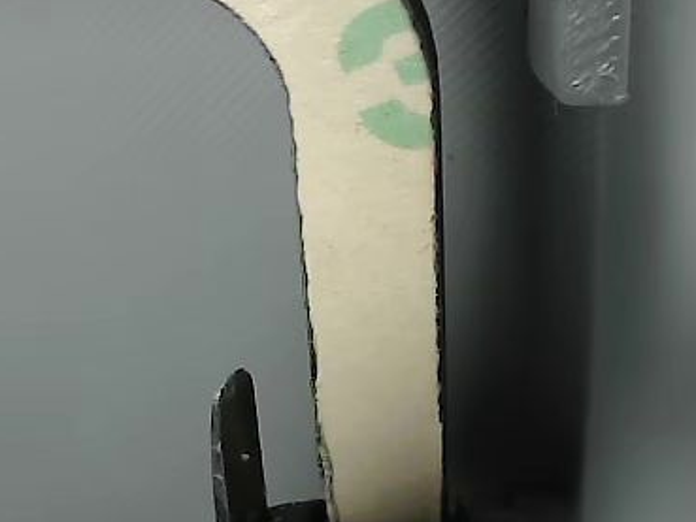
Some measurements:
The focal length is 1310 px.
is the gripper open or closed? i can't tell, since it isn't clear which parts in view are the gripper's jaws.
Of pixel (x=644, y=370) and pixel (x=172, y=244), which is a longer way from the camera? pixel (x=644, y=370)
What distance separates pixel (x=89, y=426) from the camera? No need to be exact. 168 millimeters
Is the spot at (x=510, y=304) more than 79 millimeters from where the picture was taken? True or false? true
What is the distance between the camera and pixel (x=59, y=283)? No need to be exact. 156 millimeters
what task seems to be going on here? can't tell, no clear task visible
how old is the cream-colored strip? can't tell from the photo
